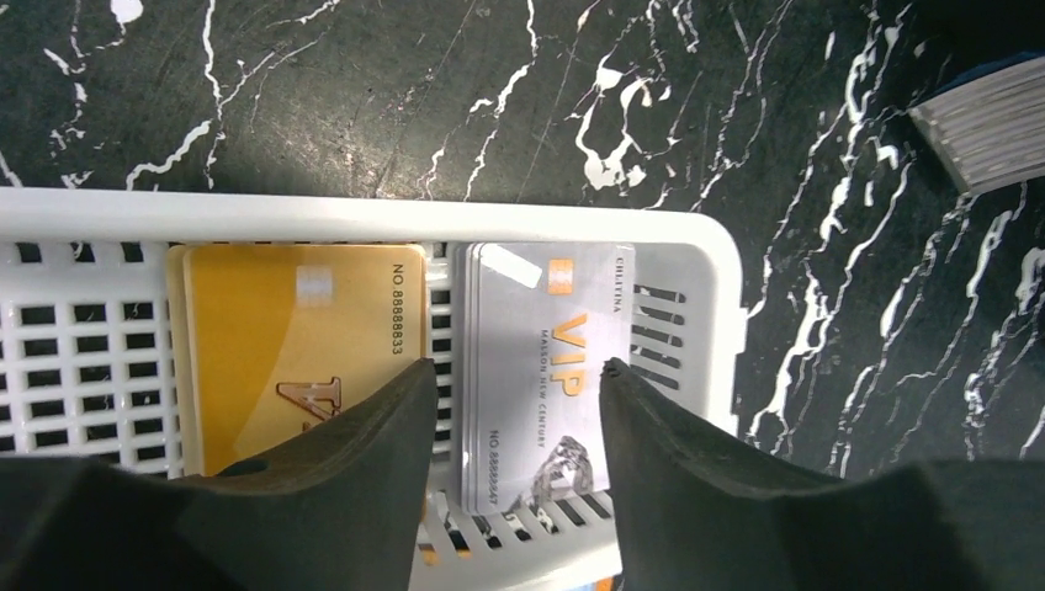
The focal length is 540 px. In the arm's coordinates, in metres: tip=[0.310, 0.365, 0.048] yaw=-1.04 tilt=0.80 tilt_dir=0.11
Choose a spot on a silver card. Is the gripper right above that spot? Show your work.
Silver card: at (542, 357)
Where the gripper would land: (499, 358)
Error right in the picture ≈ 0.014 m
Error up in the picture ≈ -0.001 m
Picture right, in the arm's axes = (cos(yaw), sin(yaw)) = (cos(-1.04), sin(-1.04)) = (0.506, -0.862)
Picture up, in the arm's axes = (-sin(yaw), cos(yaw)) = (0.862, 0.506)
Move = error right × picture right + error up × picture up = 0.014 × (0.506, -0.862) + (-0.001) × (0.862, 0.506) = (0.006, -0.013) m
Target = tip + move = (0.310, 0.365) + (0.006, -0.013) = (0.316, 0.352) m
Distance to move = √(0.006² + (-0.013)²) = 0.014 m
Lined up (within 0.02 m)? 0.014 < 0.02, so yes
